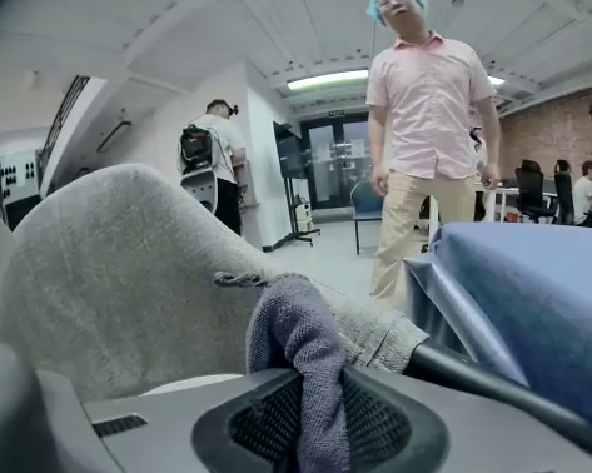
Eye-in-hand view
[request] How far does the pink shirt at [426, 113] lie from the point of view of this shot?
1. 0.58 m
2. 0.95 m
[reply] 1
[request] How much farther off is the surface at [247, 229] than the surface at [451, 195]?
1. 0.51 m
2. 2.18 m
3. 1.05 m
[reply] 2
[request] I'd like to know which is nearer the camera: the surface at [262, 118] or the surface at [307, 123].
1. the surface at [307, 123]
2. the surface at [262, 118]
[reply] 2
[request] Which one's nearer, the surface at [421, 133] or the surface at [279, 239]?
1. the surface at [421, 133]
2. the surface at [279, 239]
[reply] 1
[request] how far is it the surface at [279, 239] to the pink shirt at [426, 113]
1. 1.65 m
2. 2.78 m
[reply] 2
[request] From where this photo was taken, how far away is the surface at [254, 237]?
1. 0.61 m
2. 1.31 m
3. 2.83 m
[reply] 3
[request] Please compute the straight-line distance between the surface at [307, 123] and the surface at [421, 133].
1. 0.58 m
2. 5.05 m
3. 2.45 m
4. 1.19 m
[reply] 2
